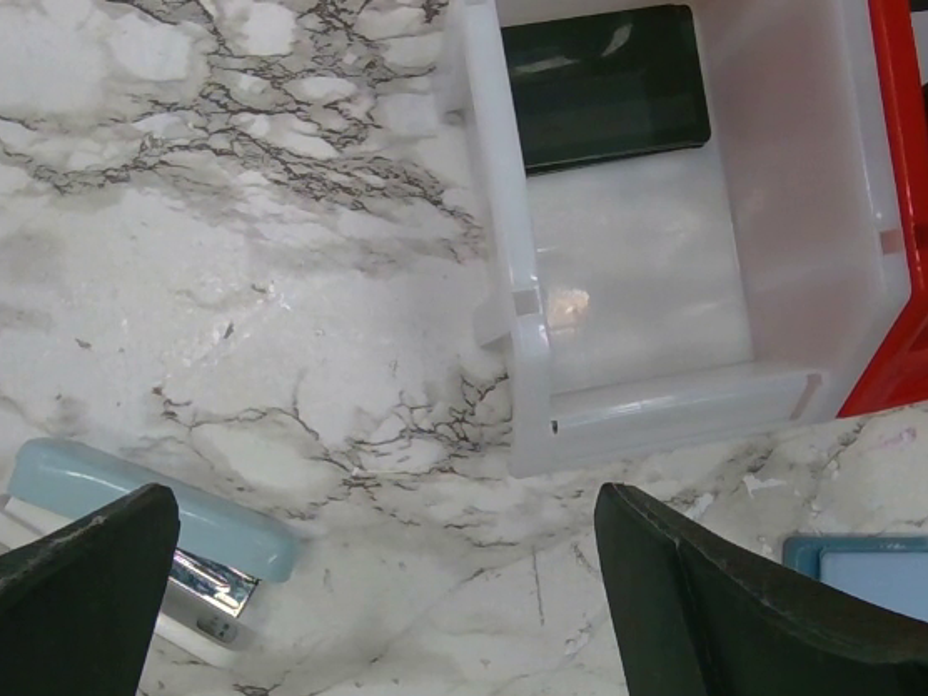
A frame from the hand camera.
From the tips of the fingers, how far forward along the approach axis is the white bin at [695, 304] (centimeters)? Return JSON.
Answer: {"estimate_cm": 13.4}
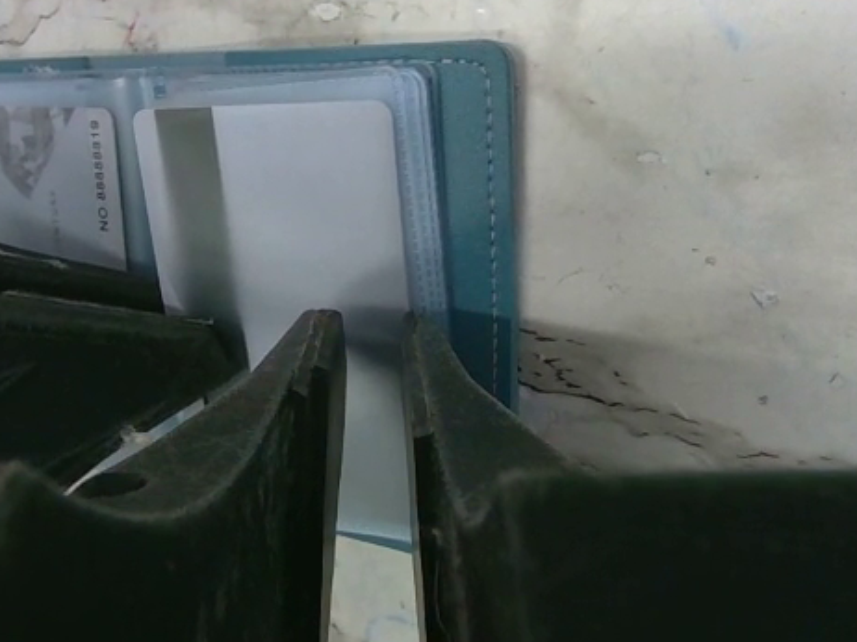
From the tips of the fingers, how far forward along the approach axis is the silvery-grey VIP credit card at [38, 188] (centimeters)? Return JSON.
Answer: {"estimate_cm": 4.8}
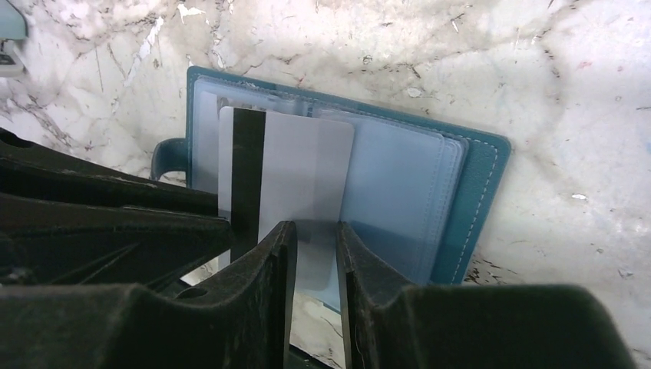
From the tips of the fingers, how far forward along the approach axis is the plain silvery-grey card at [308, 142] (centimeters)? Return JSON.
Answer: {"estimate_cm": 2.4}
